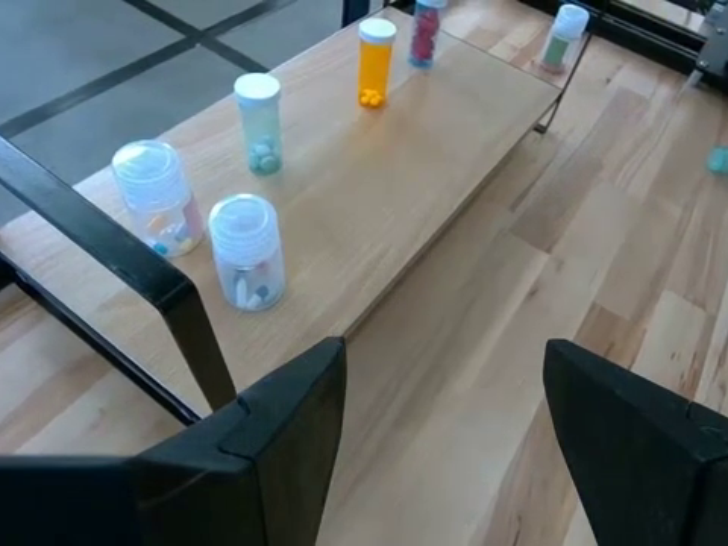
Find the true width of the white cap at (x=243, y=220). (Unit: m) 0.030 m
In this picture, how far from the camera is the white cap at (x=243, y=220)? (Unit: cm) 24.0 cm
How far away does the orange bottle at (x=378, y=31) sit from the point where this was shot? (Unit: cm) 34.8 cm
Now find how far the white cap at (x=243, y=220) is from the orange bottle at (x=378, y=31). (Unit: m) 0.192 m
